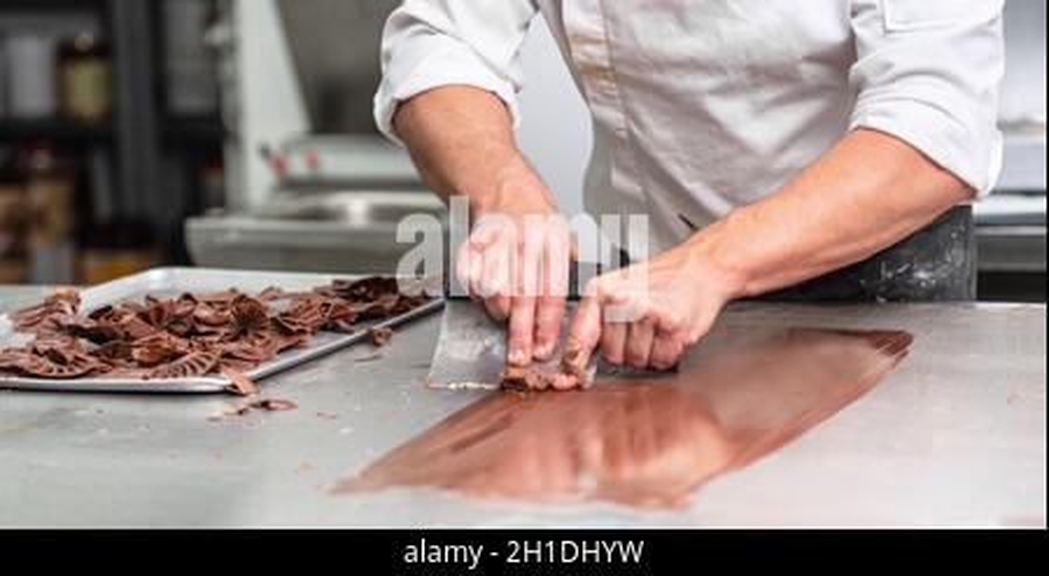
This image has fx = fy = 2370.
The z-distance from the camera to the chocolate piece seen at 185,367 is 1.90 m.
